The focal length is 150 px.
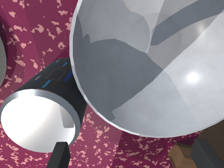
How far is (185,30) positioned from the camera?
199mm

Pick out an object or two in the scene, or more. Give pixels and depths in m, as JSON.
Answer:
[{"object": "bowl", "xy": [150, 63], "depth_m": 0.220}, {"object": "cube", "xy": [181, 156], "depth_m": 0.268}, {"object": "can", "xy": [45, 109], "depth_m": 0.126}]

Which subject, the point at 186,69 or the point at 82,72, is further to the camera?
the point at 186,69

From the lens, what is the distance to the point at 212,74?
0.632ft

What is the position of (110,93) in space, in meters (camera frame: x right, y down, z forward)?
(-0.002, 0.013, 0.195)

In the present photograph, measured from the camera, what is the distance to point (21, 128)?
13.4 centimetres

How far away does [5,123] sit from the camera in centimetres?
13.1

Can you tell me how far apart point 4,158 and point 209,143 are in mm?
1800

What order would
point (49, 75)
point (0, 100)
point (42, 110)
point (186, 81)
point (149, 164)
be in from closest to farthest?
point (42, 110) < point (49, 75) < point (186, 81) < point (0, 100) < point (149, 164)

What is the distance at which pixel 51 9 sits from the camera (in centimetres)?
19.2

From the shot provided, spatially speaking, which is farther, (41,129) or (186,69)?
(186,69)

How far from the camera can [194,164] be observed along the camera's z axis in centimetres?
26.8

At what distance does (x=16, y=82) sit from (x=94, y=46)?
5.92 inches

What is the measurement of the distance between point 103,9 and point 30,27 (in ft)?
0.363

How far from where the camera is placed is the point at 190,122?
182 millimetres

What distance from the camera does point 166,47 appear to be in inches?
8.27

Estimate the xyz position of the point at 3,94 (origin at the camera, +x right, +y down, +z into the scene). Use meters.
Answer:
(-0.181, 0.017, 0.243)

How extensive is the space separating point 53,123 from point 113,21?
0.446 feet
